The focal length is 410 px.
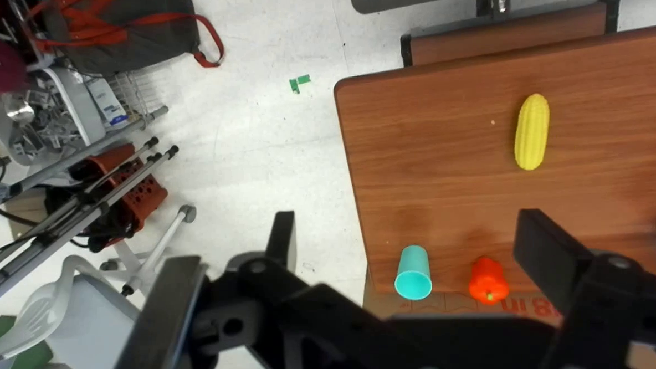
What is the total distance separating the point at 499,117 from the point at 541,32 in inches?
21.53

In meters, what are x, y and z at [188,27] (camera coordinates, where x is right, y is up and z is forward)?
(-0.448, 0.502, 1.308)

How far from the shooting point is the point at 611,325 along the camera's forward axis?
3.26 inches

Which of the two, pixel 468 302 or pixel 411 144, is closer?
pixel 411 144

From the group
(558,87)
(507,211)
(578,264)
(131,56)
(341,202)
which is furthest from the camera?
(341,202)

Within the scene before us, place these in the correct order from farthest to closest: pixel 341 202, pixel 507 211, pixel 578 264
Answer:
pixel 341 202 → pixel 507 211 → pixel 578 264

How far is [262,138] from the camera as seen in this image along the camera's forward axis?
151.0 cm

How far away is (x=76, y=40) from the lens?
1112 millimetres

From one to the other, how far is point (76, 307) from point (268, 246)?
4.831 ft

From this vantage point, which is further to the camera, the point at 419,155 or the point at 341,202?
the point at 341,202

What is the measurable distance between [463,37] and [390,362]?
1.07 m

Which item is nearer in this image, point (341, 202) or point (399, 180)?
point (399, 180)

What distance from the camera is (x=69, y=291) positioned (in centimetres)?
130.4

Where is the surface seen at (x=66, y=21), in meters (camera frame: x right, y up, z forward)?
(-0.694, 0.432, 1.088)

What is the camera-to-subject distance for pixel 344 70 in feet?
4.30

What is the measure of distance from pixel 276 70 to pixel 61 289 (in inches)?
38.45

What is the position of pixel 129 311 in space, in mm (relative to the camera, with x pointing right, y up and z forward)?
(-643, -413, 1333)

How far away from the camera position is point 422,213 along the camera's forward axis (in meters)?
0.60

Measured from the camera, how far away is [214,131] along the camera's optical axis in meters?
1.54

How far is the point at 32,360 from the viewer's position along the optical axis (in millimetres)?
2511

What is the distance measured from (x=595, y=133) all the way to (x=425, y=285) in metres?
0.30

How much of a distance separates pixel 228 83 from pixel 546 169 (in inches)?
45.25

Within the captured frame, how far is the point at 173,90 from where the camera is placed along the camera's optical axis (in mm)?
1494
